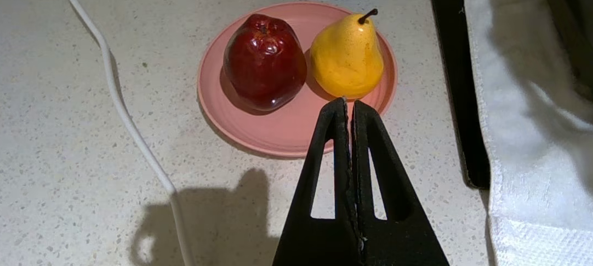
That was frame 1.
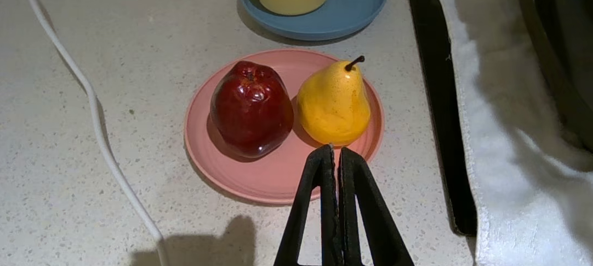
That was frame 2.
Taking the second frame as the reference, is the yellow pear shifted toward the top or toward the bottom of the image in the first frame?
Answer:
toward the top
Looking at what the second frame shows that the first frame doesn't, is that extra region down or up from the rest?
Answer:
up
